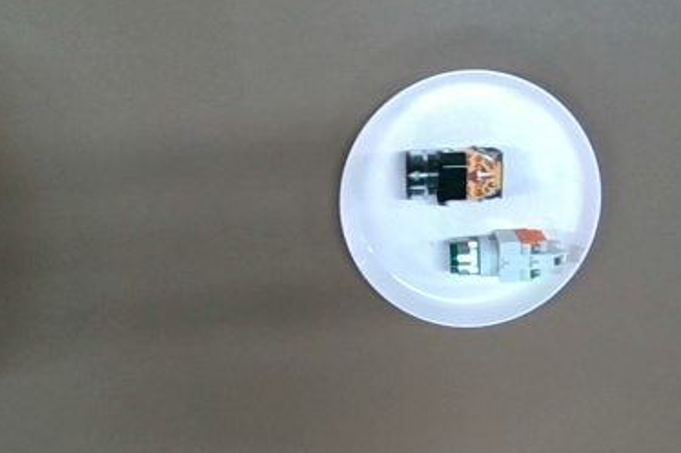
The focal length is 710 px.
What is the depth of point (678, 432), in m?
0.579
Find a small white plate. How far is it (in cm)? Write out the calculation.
Location: (396, 235)
Opposite edges: (341, 198), (599, 198)
Apparent size = 599 - 341 = 258 px
Actual size ≈ 18.4 cm
Distance from the camera = focal length * actual size / apparent size = 710 * 18.4 / 258 = 50.6 cm
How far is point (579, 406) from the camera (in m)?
0.571
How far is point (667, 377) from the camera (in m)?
0.562
